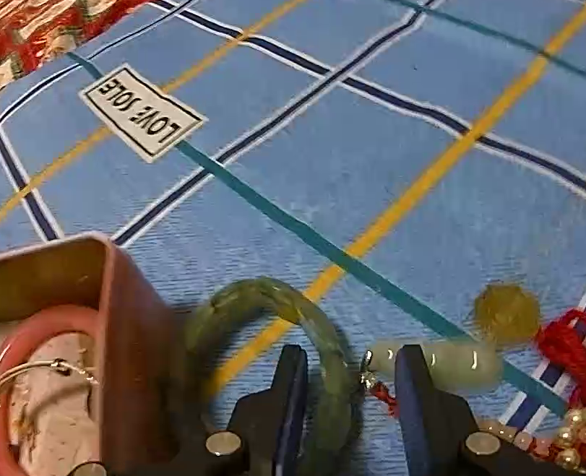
How far does the gold coin at (506, 313) sit from the open tin box at (111, 268), in inches? Digits only.
4.7

How far do you reckon the pale green jade pendant at (444, 360) is from point (339, 153), in inches? Digits only.
3.8

At what distance from the camera does the pale green jade pendant at (444, 360) appear, in inches? Digits only.
5.0

How much distance separates the camera from point (289, 63), in inches? Digits only.
9.0

What margin of depth does point (579, 84) have over the open tin box at (111, 268), in inches? Digits only.
2.3

